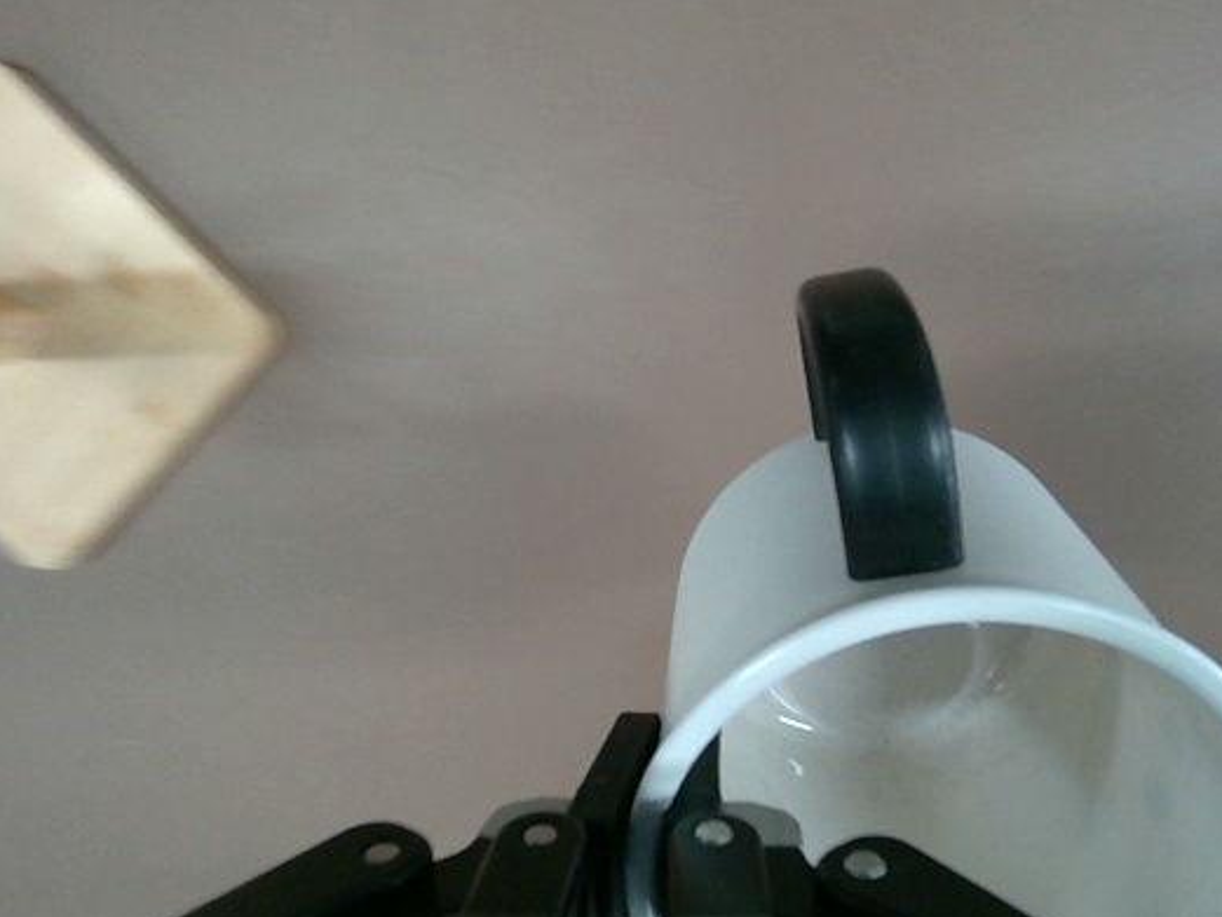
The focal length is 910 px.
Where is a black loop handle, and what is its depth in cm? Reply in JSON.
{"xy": [878, 418], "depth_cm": 11.9}
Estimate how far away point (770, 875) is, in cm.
11.6
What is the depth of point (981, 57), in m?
0.357
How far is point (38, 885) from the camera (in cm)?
44.8
